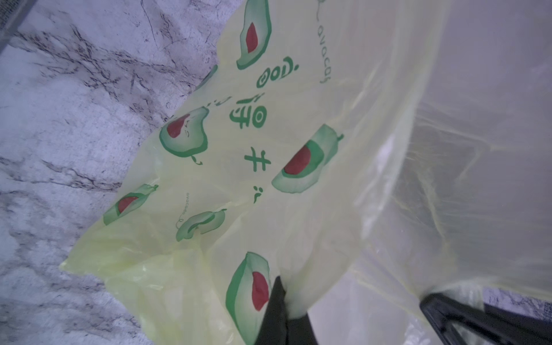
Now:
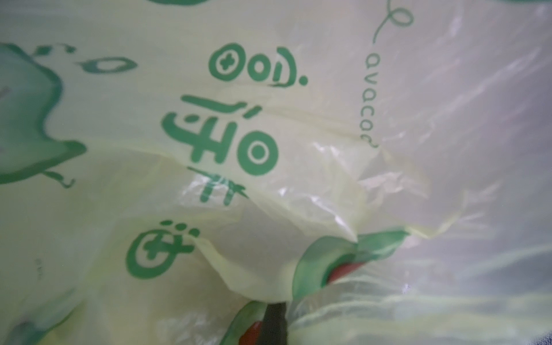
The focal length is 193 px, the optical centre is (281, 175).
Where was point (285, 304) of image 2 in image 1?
on the gripper
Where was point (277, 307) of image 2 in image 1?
on the gripper
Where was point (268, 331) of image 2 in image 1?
on the gripper
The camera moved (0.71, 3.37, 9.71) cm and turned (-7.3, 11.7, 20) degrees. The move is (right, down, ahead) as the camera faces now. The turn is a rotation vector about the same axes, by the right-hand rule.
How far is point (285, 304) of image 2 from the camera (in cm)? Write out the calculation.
Match in image 1: it moves with the camera, so can't triangulate
Depth by eye ≈ 7.5 cm
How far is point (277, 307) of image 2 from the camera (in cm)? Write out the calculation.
Match in image 1: it moves with the camera, so can't triangulate
Depth by eye ≈ 7.1 cm
